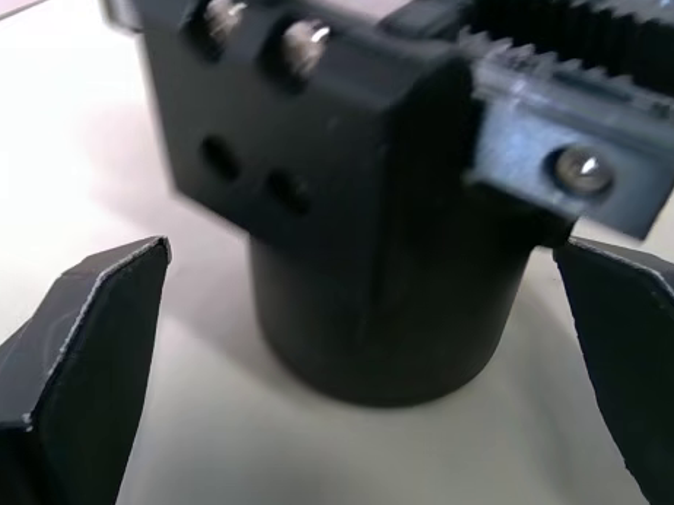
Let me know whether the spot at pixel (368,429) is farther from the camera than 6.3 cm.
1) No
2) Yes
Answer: 2
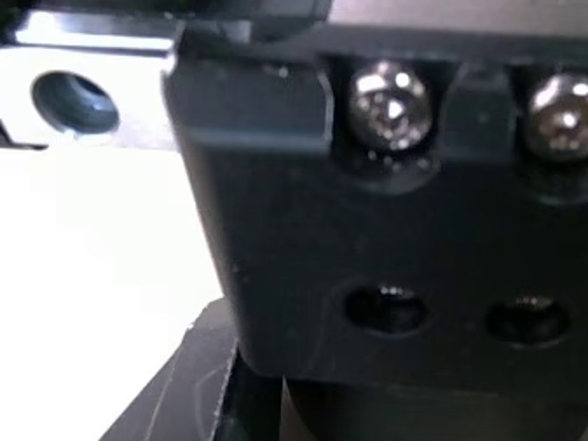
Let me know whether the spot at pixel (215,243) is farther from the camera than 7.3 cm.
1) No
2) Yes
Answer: 1
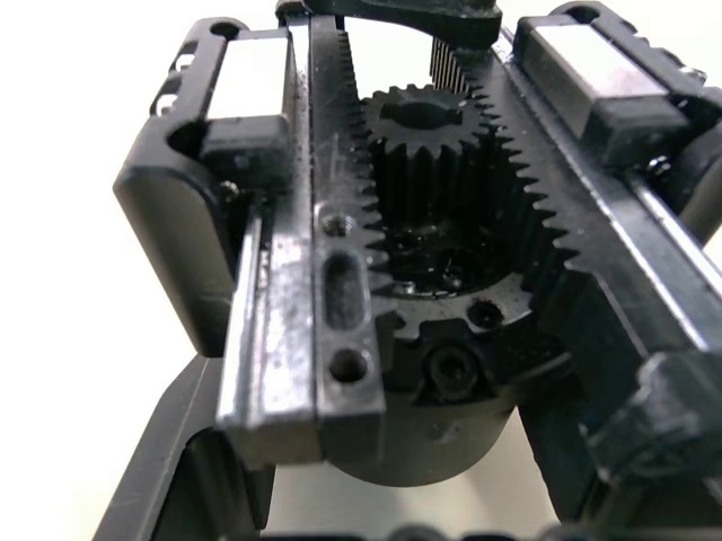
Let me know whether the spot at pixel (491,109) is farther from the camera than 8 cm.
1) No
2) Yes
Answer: 1
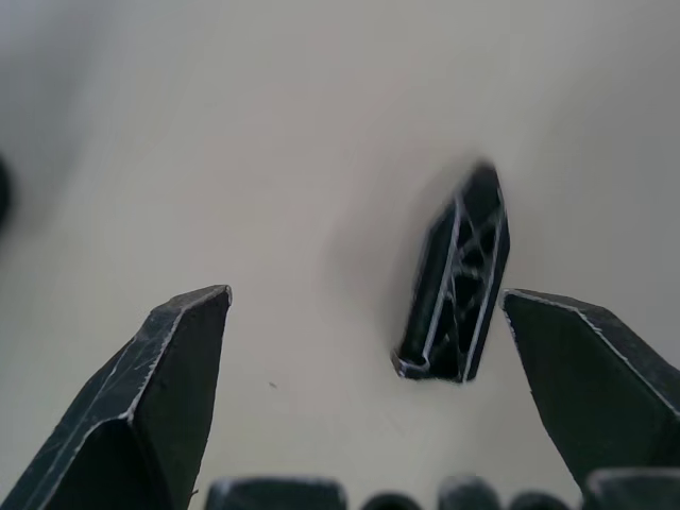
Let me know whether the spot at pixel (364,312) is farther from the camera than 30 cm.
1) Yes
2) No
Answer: 2
